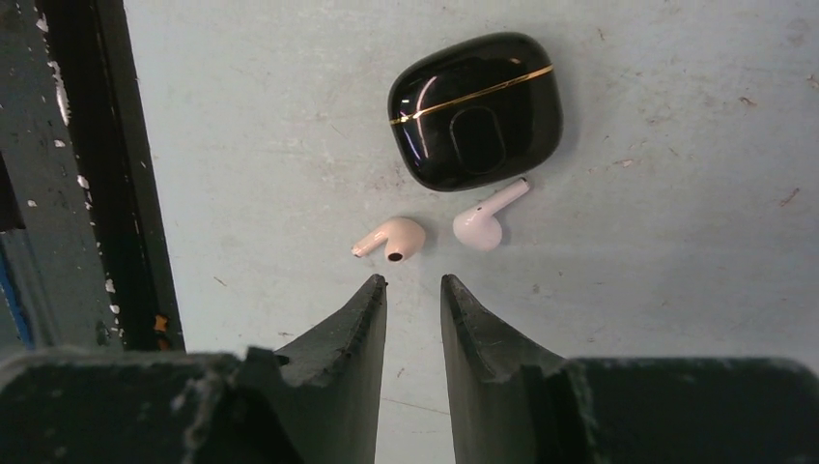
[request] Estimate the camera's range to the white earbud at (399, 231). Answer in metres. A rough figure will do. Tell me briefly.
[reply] Close to 0.16 metres.
